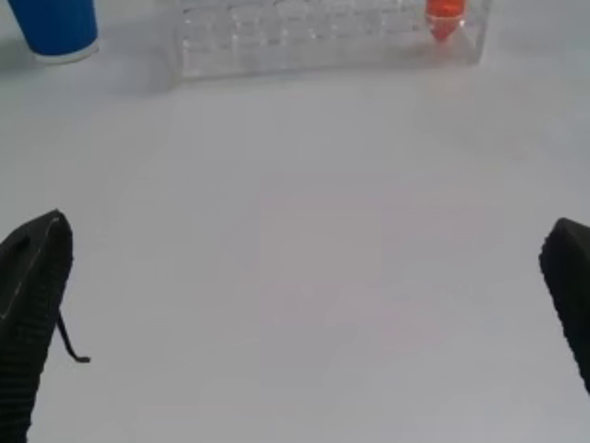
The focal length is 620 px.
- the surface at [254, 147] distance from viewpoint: 411 millimetres
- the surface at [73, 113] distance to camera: 452 millimetres
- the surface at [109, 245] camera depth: 349 millimetres
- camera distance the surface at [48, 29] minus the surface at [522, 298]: 171 millimetres
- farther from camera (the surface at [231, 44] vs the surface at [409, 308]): the surface at [231, 44]
